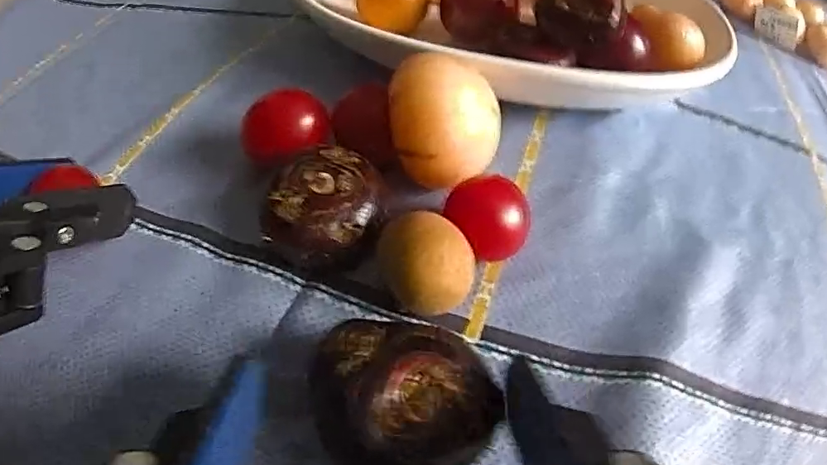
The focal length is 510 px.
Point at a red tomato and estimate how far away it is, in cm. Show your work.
Location: (486, 208)
Edge pixels: (465, 181), (519, 249)
Span in pixels = √((519 − 465)² + (249 − 181)²) = 87 px
Actual span ≈ 2.6 cm
Distance from the camera = focal length × actual span ÷ span in pixels = 510 × 2.6 ÷ 87 = 15.2 cm
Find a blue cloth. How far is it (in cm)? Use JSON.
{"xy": [762, 271], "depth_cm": 15.6}
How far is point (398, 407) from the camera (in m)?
0.104
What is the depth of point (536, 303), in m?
0.152
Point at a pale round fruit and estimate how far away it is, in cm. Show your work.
Location: (426, 260)
Edge pixels: (402, 214), (450, 310)
Span in pixels = √((450 − 402)² + (310 − 214)²) = 107 px
Actual span ≈ 3.0 cm
Distance from the camera = focal length × actual span ÷ span in pixels = 510 × 3.0 ÷ 107 = 14.3 cm
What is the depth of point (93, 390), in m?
0.132
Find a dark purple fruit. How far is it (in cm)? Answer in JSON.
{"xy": [578, 10], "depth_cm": 17.7}
